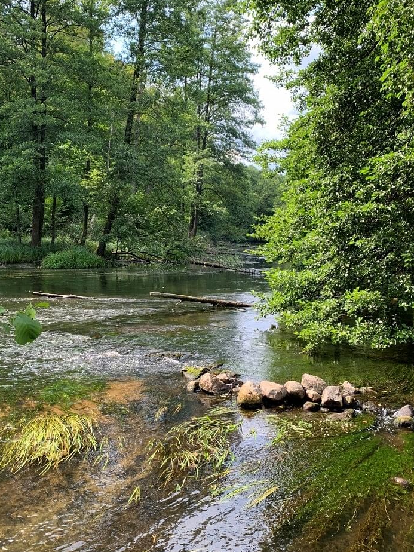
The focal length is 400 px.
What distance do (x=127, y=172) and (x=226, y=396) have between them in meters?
21.4

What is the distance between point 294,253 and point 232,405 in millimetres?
4592

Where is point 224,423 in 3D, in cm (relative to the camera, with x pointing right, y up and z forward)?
(22, -194, 515)

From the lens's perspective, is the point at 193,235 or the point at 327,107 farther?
the point at 193,235

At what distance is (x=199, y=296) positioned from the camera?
1562 cm

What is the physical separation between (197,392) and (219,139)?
3357 centimetres

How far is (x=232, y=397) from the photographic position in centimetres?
609

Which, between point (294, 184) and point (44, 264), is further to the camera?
point (44, 264)

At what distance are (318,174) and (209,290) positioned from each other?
9500 millimetres

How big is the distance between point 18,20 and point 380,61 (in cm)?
2266

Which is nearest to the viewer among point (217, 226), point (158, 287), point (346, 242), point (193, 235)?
point (346, 242)

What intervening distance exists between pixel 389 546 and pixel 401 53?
6.53 meters

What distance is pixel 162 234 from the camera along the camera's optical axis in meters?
27.8

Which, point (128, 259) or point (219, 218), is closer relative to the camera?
point (128, 259)

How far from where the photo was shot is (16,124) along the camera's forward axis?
876 inches

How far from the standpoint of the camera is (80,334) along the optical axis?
939 centimetres

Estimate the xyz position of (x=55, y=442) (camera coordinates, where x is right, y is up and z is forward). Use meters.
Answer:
(-1.68, -1.85, 4.25)

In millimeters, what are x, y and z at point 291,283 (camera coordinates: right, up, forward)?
(1761, -166, 8398)

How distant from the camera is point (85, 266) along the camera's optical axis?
80.0ft

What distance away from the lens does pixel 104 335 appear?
9392 mm

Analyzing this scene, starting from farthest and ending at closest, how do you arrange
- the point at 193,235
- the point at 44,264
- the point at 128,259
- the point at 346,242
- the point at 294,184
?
the point at 193,235 > the point at 128,259 > the point at 44,264 > the point at 294,184 > the point at 346,242

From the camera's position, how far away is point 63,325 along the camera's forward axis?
1012 centimetres

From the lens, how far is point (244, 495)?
3611 mm
